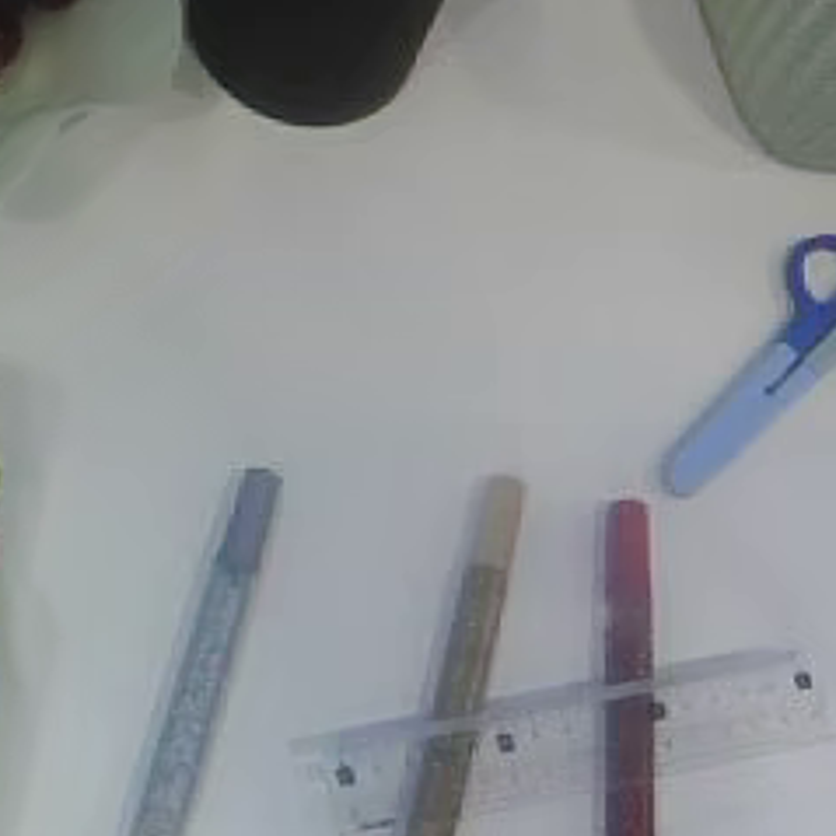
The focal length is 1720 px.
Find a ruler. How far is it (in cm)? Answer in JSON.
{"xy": [743, 704], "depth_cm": 52.9}
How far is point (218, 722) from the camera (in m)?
0.50
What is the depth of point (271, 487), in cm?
51.9
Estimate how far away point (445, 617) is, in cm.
52.6
